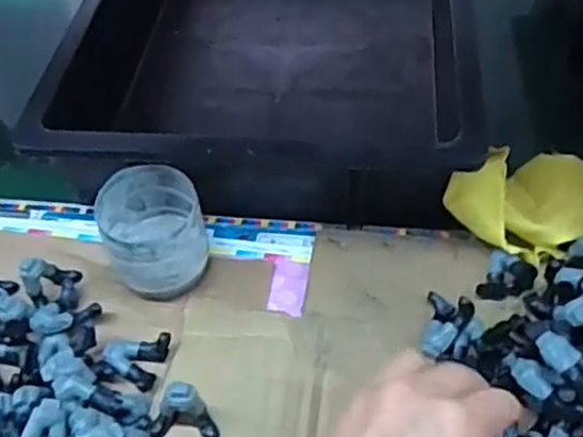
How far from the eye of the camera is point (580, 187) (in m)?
0.461

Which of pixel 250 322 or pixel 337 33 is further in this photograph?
pixel 337 33

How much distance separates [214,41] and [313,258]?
0.278 metres

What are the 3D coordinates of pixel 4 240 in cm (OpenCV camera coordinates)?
(-20.6, 1.6, 50.5)

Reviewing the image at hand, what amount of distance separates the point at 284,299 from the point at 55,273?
0.505ft

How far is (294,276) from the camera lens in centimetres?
47.5

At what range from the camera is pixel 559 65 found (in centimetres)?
62.8

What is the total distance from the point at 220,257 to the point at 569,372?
0.239m

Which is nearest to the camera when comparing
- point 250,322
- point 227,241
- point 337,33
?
point 250,322

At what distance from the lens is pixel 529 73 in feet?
2.380

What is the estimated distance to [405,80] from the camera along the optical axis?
1.986ft

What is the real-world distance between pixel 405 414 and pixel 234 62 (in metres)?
0.415

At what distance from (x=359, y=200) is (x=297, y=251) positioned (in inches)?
2.24

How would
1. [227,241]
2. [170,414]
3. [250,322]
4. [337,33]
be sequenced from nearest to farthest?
[170,414] < [250,322] < [227,241] < [337,33]

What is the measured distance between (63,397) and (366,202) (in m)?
0.223

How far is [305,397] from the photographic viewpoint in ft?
1.356

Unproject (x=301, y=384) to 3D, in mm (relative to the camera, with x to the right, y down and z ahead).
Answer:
(6, 98, 419)

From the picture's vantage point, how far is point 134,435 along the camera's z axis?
15.00 inches

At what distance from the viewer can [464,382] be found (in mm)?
344

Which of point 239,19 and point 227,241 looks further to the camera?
point 239,19

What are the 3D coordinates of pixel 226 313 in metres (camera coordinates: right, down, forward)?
(-0.042, 0.061, 0.458)

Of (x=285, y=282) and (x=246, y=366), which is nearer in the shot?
(x=246, y=366)

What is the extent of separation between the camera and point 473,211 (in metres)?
0.455
